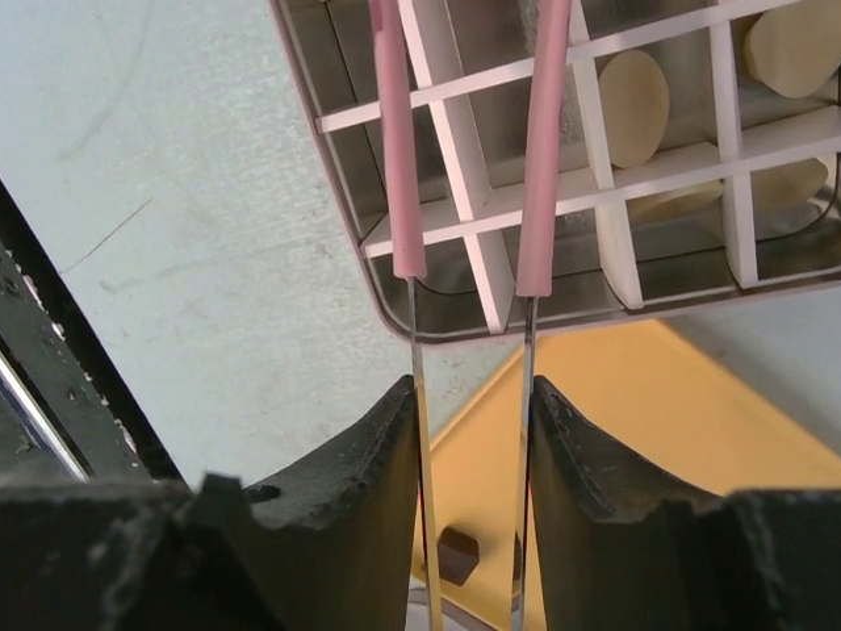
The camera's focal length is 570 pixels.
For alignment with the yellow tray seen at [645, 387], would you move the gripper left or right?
Right
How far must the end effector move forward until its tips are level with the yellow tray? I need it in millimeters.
68 millimetres
